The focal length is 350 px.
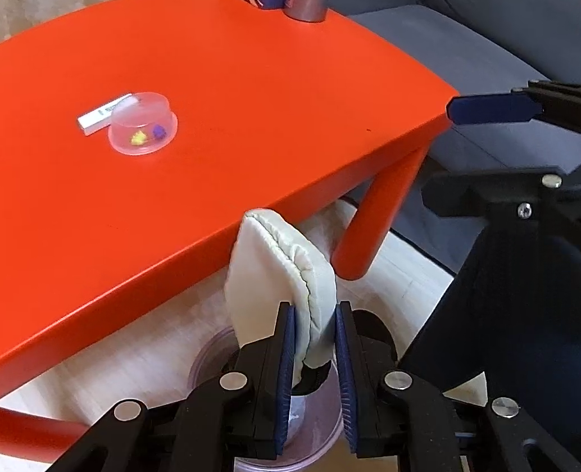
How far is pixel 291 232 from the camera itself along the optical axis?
0.455 ft

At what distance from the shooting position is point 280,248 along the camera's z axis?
0.439 feet

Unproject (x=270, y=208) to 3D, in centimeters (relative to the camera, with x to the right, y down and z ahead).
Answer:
(-1.4, -2.0, 24.4)

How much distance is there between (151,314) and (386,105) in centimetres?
57.8

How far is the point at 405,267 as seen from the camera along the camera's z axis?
801 millimetres

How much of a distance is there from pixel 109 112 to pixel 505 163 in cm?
58.0

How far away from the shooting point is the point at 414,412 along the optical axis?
6.5 cm

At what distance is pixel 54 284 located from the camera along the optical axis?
0.181 m

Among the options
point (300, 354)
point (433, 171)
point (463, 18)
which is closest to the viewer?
point (300, 354)

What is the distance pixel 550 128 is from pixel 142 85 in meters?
0.687

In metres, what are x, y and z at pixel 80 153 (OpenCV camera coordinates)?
(-0.175, -0.067, 0.243)

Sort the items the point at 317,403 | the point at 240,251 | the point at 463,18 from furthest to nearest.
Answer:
the point at 463,18 > the point at 317,403 > the point at 240,251

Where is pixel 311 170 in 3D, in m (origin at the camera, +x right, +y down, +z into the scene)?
(0.016, -0.051, 0.268)

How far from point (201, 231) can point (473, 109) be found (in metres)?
0.190

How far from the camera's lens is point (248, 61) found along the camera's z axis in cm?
35.2

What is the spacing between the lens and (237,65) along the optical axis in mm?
346

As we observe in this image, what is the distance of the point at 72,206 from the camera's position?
0.702 feet

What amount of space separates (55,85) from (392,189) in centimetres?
49.5

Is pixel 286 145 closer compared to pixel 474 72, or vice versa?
pixel 286 145

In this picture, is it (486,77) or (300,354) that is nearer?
(300,354)

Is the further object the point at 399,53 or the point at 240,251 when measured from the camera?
the point at 399,53

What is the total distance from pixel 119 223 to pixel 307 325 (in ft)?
0.522

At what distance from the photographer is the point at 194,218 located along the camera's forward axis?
0.740 feet
